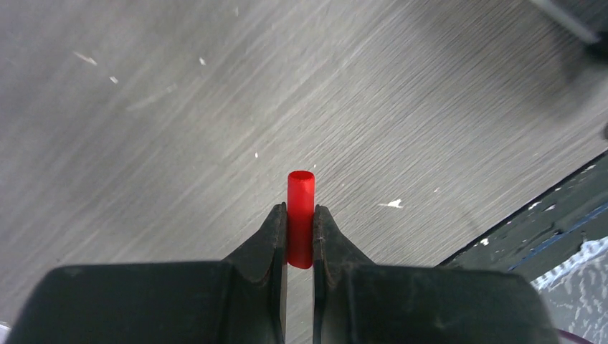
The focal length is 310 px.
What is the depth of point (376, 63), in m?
0.210
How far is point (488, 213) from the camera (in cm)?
29.3
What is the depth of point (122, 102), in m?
0.198
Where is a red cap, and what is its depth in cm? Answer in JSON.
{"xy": [301, 186], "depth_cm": 12.0}
